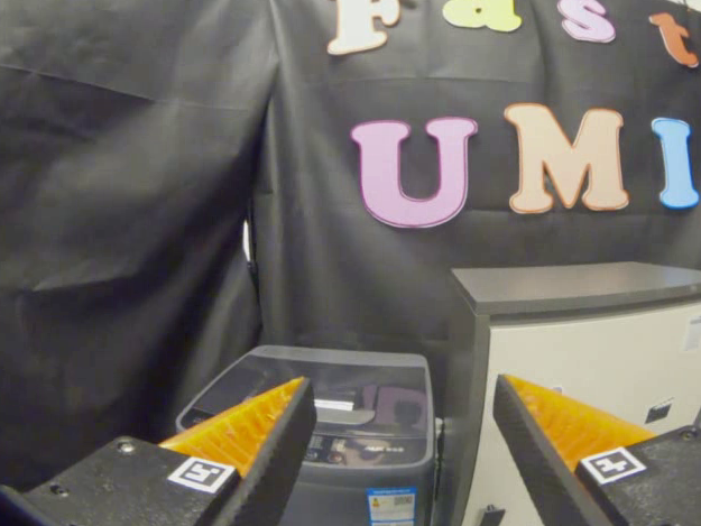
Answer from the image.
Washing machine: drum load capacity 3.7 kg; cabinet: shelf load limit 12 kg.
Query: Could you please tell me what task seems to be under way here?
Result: The open gripper seems to be facing a top-loading washing machine, though the exact task isn't clear.
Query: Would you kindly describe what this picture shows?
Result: A two-fingered gripper with orange pads points towards a grey washing machine and a cabinet, in front of a black cloth backdrop with colourful letters on it.
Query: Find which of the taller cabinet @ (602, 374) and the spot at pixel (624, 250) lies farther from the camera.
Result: When the taller cabinet @ (602, 374) and the spot at pixel (624, 250) are compared by camera distance, the farther is the spot at pixel (624, 250).
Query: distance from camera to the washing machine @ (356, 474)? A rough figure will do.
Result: Measured from the camera, the washing machine @ (356, 474) is 0.37 metres away.
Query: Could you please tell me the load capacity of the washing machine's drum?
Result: The washing machine's drum has a load capacity of 3.7 kg.
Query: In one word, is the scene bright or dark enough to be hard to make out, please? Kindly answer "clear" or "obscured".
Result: Clear
